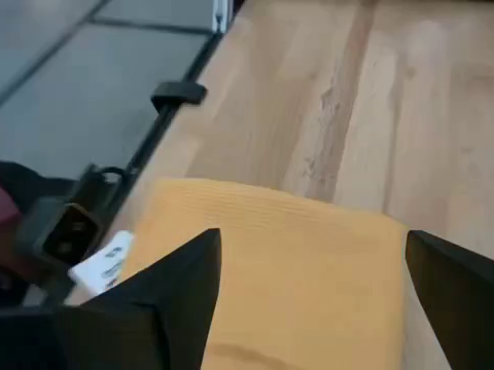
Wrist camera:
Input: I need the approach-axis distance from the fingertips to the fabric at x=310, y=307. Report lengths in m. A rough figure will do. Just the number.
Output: 0.08
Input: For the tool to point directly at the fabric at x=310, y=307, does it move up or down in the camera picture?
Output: down
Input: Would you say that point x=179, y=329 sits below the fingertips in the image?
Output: yes
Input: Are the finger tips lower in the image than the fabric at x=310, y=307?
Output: no
